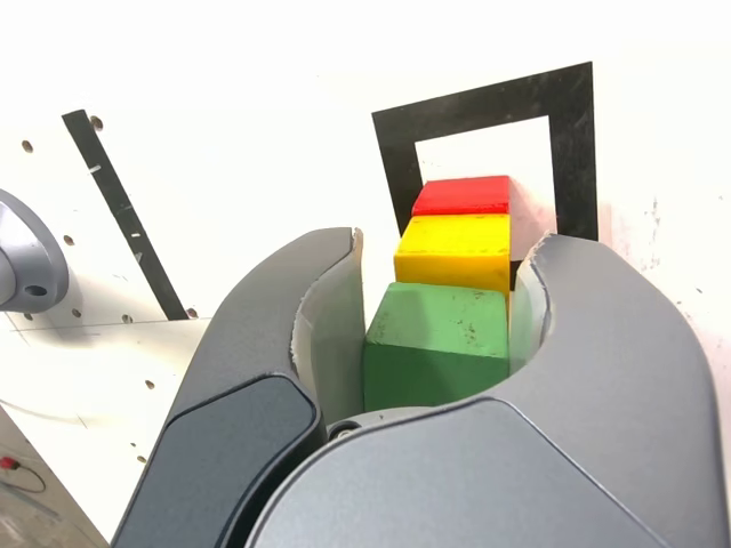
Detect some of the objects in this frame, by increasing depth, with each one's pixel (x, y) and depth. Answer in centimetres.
yellow block: [456, 250]; 14.5 cm
red block: [481, 195]; 19.2 cm

